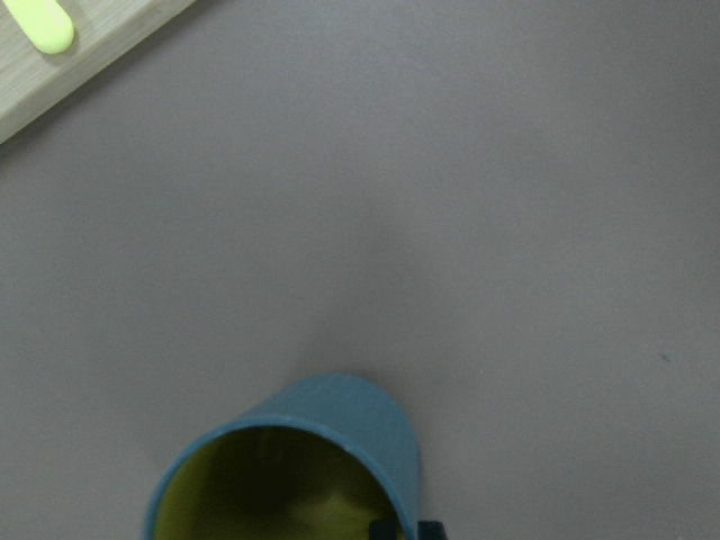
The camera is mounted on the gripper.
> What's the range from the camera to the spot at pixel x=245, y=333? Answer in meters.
0.260 meters
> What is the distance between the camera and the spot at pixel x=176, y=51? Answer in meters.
0.268 meters
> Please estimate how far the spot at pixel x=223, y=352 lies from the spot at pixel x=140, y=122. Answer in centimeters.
12.7 centimeters
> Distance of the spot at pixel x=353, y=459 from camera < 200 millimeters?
No
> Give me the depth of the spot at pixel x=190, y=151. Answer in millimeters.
266 millimeters
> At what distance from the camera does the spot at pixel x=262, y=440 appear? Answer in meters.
0.240 meters
